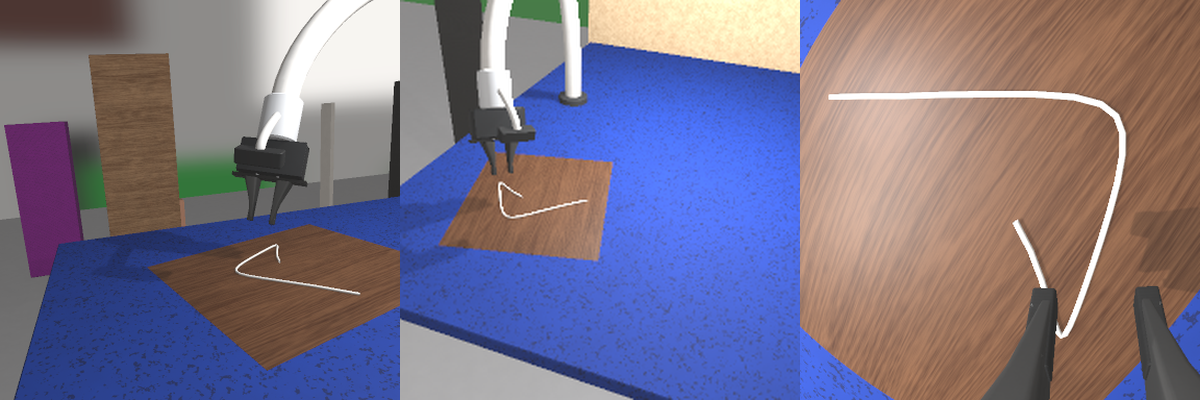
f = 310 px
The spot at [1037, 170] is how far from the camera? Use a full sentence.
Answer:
Along the camera's viewing axis, the spot at [1037, 170] is 0.161 meters out.
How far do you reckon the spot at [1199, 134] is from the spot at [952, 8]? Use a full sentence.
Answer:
Going straight from the spot at [1199, 134] to the spot at [952, 8] covers 0.161 meters.
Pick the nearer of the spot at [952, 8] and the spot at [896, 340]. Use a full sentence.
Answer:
The spot at [952, 8] and the spot at [896, 340] differ in depth, and the closer of them is the spot at [952, 8].
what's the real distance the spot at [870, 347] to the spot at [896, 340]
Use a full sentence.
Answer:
The straight-line distance between the spot at [870, 347] and the spot at [896, 340] is 0.028 meters.
